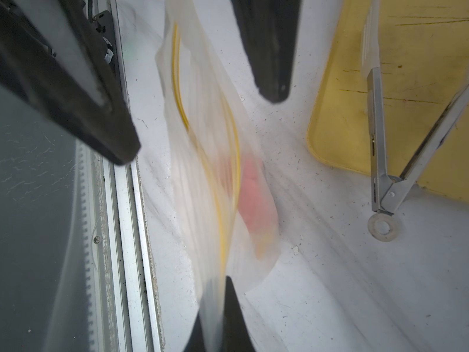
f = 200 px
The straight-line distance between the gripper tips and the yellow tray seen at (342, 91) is 10.5 inches.
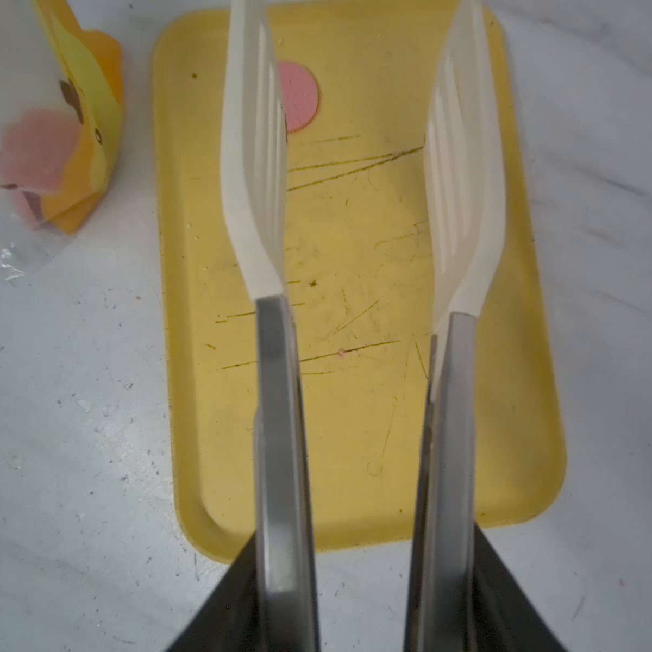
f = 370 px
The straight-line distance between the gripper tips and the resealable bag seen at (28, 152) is 8.3 inches.
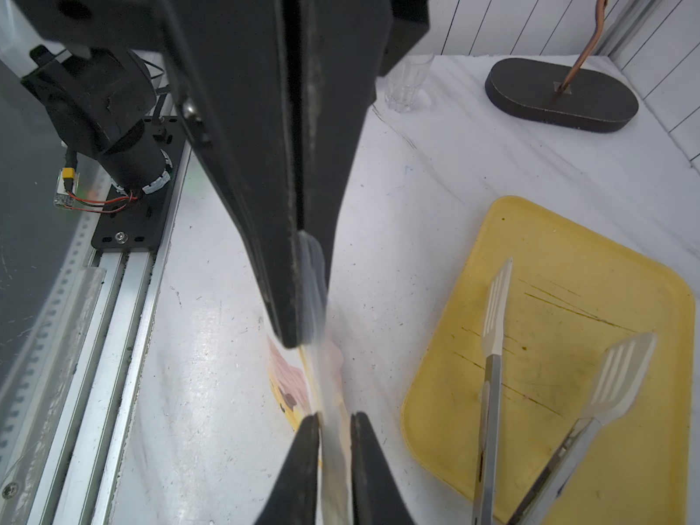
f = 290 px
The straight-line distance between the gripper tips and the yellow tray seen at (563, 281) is 13.5 inches.
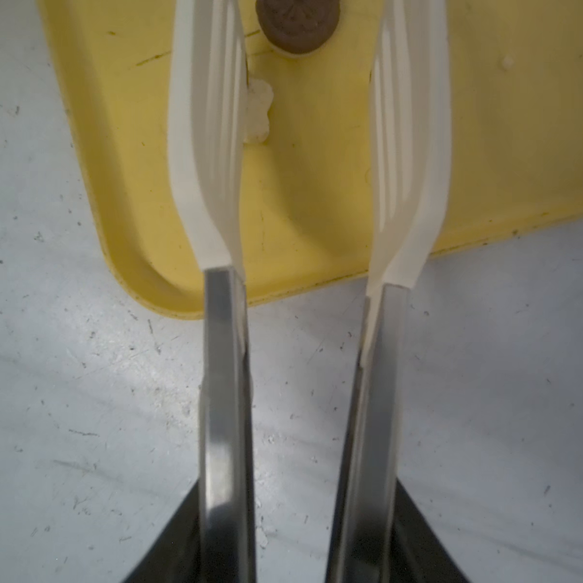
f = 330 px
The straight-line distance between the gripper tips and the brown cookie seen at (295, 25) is 5.8 inches.
